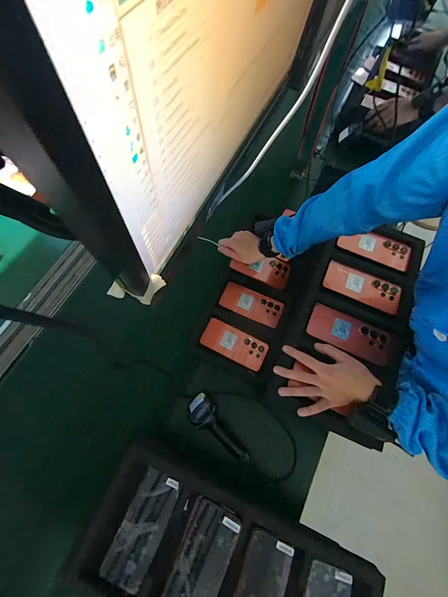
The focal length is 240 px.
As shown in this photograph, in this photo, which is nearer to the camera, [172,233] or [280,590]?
[172,233]

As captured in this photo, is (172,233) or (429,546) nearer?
(172,233)

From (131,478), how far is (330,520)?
128.9 cm

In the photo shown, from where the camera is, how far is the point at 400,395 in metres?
0.394

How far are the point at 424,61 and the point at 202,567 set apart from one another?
5.610ft

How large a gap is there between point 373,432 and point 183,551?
1.290ft

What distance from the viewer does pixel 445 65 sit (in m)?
0.934

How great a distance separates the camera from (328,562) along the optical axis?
41.1 cm

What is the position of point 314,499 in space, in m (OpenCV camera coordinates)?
(0.476, 1.056, 1.247)

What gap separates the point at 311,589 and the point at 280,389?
0.322 metres

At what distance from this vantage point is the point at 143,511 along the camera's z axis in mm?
442

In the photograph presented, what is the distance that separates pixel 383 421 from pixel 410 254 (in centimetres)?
39.2

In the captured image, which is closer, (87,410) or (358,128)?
(87,410)

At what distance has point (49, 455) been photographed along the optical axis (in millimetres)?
433

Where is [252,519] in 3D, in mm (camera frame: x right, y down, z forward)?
(51, 401, 430)

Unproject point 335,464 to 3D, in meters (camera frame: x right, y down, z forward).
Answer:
(0.622, 0.929, 1.327)

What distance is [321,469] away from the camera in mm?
1335

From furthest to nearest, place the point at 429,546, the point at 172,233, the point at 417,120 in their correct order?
the point at 429,546
the point at 417,120
the point at 172,233

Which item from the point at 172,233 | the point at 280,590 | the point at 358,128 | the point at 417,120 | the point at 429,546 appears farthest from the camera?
the point at 429,546

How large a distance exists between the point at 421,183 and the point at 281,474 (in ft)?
1.886

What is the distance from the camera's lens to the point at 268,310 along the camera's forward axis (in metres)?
0.659

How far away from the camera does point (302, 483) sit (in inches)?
19.54

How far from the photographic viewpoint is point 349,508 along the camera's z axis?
4.007 ft
